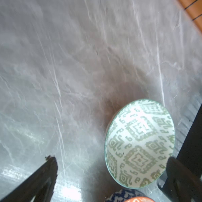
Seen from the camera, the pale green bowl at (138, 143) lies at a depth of 211 millimeters.
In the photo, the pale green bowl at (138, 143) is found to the right of the gripper.
